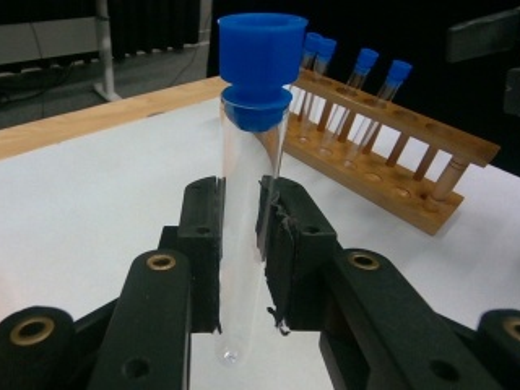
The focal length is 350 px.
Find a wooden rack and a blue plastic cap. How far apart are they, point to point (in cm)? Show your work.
Wooden rack: at (420, 199), depth ≈ 34.2 cm
Blue plastic cap: at (366, 57), depth ≈ 32.4 cm
Offset in the image plane ≈ 14.4 cm
Depth offset = 34.2 − 32.4 = 1.8 cm
Straight-line distance = √(offset in the image plane² + depth offset²) = √(14.4² + 1.8²) = 14.5 cm
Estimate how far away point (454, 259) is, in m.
0.303
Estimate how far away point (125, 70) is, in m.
2.183
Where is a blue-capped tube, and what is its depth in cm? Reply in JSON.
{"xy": [400, 69], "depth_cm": 30.4}
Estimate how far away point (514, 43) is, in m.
0.245
